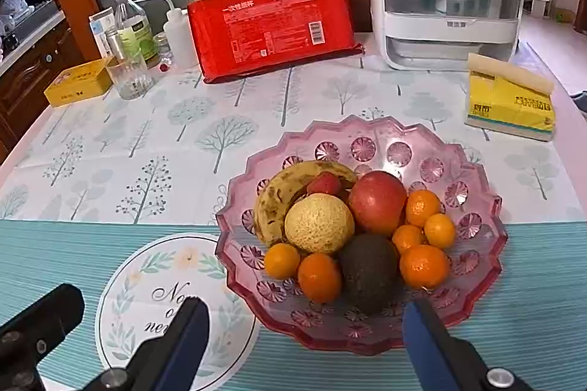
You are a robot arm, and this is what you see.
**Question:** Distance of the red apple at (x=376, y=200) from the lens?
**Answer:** 0.35 metres

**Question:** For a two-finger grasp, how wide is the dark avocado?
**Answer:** 0.05 metres

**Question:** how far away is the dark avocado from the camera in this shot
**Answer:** 0.32 metres

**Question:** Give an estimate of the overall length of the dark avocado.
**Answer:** 0.08 metres

